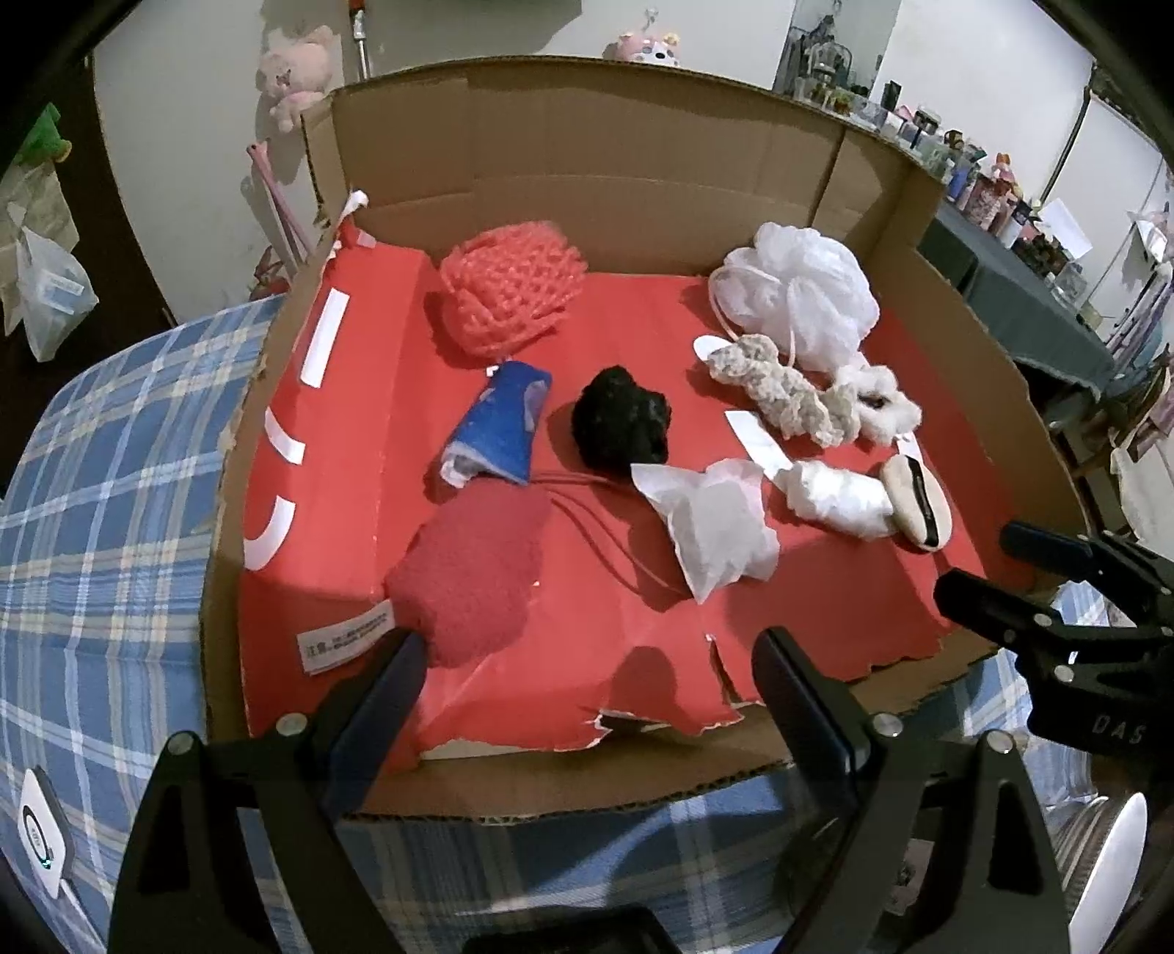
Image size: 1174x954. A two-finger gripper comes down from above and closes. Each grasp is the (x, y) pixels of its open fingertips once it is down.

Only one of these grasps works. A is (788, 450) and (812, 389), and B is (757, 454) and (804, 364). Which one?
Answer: A

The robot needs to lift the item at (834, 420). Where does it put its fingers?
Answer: [[721, 411], [857, 447]]

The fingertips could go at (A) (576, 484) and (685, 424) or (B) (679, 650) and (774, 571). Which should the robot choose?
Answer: A

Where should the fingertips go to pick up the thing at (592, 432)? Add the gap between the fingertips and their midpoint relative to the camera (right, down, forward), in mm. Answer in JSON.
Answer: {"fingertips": [[587, 501], [693, 452]], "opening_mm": 51, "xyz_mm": [22, -13, 176]}

